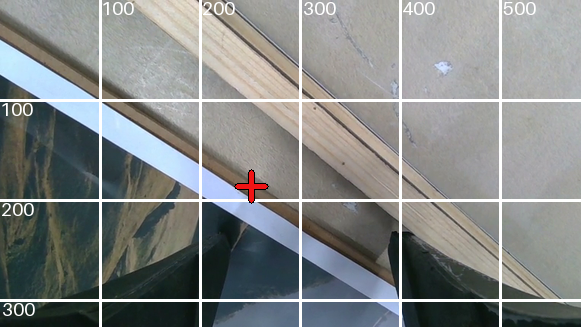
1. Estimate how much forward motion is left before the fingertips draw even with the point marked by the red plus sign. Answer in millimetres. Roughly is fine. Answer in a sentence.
Ignoring sideways offset, the point marked by the red plus sign is ahead of the fingertips along the gripper's pointing direction by 17 mm.
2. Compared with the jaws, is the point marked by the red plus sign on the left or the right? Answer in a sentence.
To line up with the point marked by the red plus sign, the gripper must shift left.
